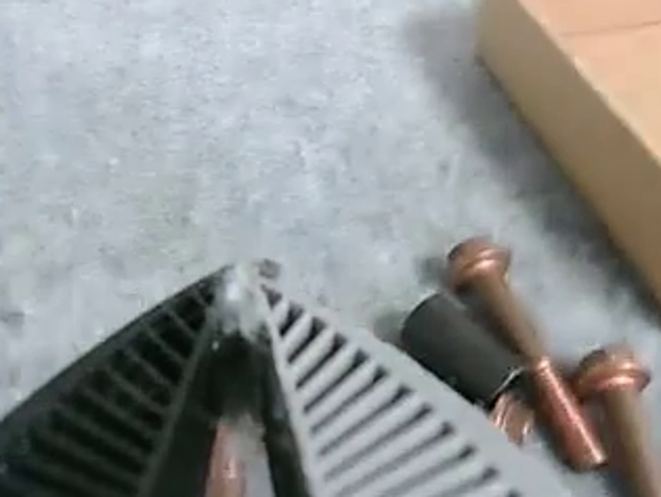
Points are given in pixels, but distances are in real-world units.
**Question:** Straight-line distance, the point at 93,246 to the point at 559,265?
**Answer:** 14.3 centimetres

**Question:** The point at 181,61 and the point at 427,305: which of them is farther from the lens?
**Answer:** the point at 181,61

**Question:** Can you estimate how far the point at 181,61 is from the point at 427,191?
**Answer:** 11.0 centimetres

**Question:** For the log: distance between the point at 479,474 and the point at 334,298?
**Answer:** 19.0 centimetres

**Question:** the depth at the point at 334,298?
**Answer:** 28.0 centimetres

